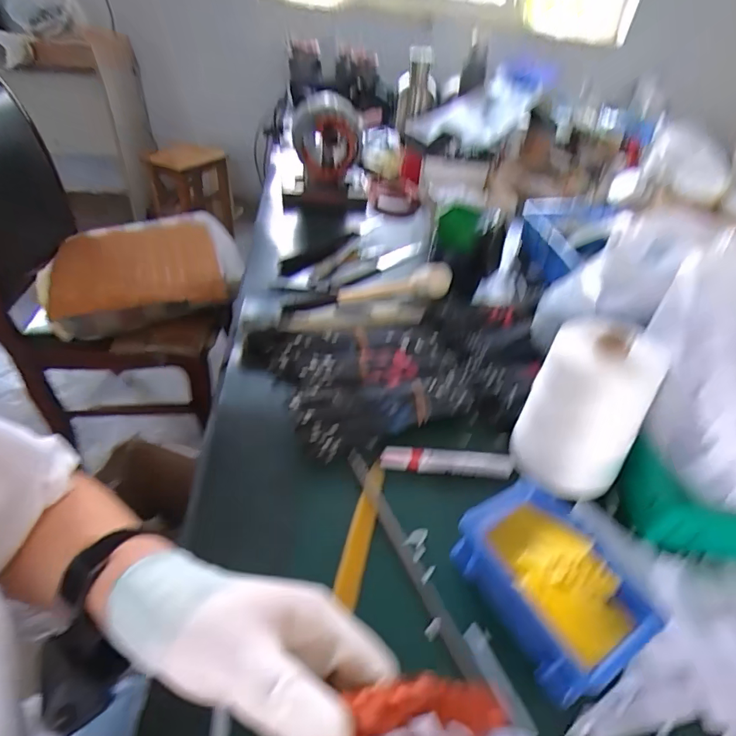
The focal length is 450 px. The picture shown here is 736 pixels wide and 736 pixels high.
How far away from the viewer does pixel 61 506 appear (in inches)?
13.04

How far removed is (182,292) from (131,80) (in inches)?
76.13

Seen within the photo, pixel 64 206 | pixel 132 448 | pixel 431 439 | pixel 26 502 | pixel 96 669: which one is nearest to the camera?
pixel 96 669

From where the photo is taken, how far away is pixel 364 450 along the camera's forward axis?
1.711ft

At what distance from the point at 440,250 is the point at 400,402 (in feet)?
1.13

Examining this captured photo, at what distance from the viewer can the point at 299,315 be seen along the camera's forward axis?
0.65 m

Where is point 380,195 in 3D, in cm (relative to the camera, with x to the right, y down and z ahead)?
(3.0, -41.5, 109.2)

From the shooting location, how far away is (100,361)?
3.557 ft

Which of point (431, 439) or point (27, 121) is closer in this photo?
point (431, 439)

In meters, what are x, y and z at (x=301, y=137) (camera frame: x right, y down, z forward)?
(-0.157, -0.542, 1.063)

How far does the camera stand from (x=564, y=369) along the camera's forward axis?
1.459 feet

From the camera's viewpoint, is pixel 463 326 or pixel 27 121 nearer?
pixel 463 326

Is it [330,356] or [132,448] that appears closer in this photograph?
[330,356]

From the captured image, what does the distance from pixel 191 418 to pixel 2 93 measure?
3.129 ft

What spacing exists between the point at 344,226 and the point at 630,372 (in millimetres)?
663

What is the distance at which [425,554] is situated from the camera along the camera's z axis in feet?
1.38

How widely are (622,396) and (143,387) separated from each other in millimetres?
1627

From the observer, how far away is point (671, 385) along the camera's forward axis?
408 millimetres

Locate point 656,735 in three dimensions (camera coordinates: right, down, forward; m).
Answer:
(0.214, 0.272, 0.336)

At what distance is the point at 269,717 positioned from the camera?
0.593 feet

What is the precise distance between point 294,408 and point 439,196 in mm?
681

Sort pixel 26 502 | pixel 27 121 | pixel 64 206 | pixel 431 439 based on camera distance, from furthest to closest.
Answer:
1. pixel 64 206
2. pixel 27 121
3. pixel 431 439
4. pixel 26 502

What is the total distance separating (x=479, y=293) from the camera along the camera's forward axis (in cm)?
80.8
